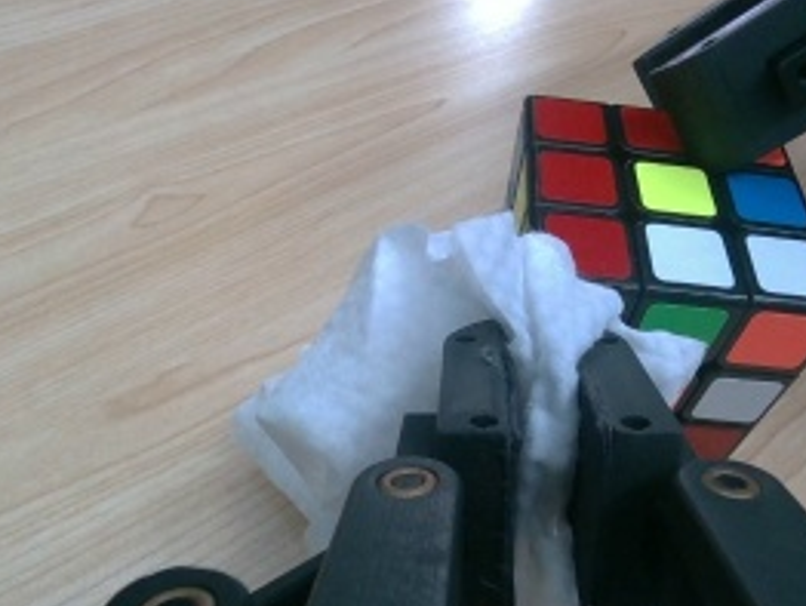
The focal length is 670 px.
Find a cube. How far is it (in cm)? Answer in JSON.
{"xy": [696, 238], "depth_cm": 10.6}
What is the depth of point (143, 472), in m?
0.143
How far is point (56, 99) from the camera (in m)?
0.218
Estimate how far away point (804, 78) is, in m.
0.119
